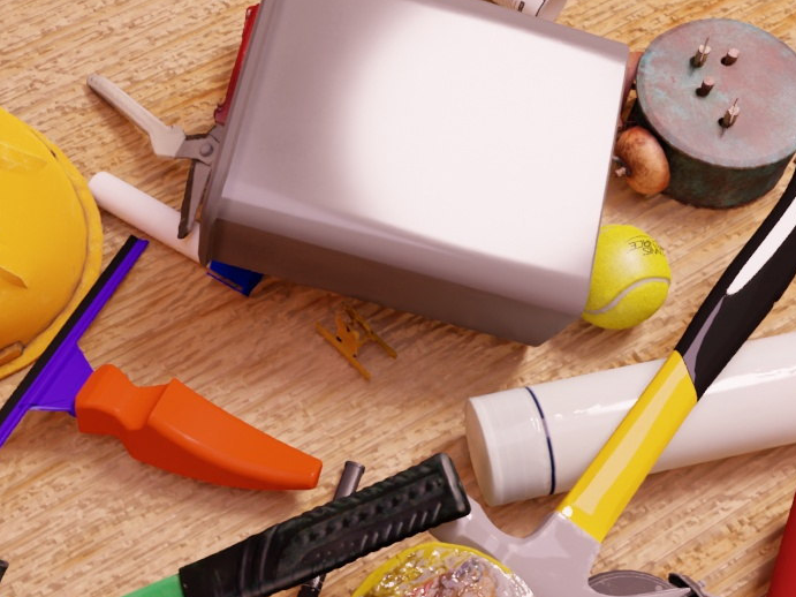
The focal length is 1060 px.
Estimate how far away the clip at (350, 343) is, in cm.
66.6
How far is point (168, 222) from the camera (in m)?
0.699
